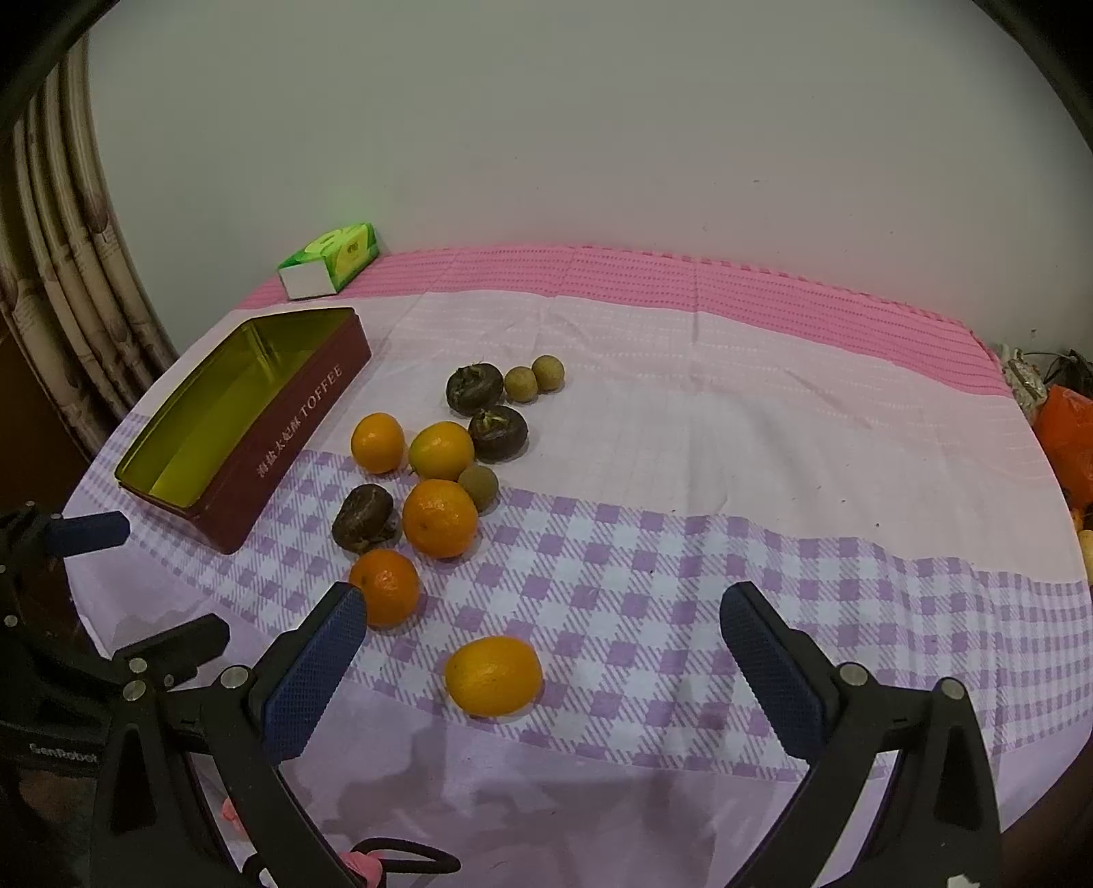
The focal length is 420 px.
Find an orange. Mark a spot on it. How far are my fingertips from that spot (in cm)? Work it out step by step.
Where the fingertips would meet: at (547, 580), depth ~ 12.9 cm
Orange: at (438, 510), depth ~ 20.3 cm
Ahead = object depth - fingertip depth = 20.3 - 12.9 = 7.4 cm
Right of the fingertips ~ -5.4 cm
Down from the fingertips ~ -1.4 cm
Total distance = sqrt(ahead**2 + right**2 + down**2) = sqrt(7.4**2 + (-5.4)**2 + (-1.4)**2) = 9.3 cm
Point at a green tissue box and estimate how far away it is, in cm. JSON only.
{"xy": [332, 260], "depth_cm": 46.0}
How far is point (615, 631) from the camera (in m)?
0.191
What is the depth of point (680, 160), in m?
0.380
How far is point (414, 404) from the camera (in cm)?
31.3
